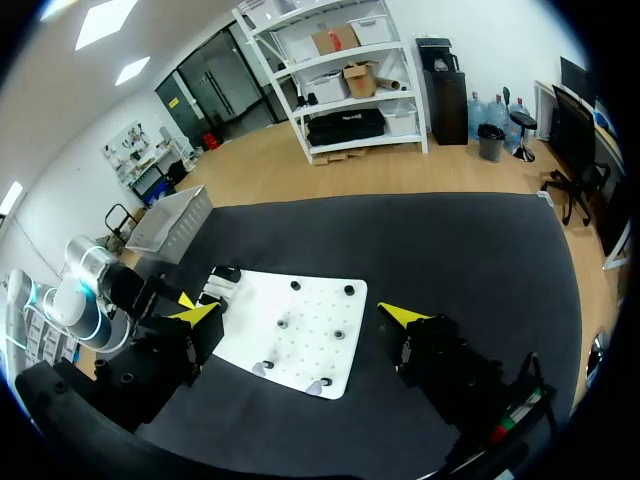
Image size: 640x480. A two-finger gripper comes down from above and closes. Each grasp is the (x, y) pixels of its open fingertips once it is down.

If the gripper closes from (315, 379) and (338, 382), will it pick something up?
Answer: No

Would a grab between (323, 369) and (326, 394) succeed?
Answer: Yes

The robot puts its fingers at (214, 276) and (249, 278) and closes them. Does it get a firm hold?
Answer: Yes

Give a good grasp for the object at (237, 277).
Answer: [[225, 286], [237, 264]]

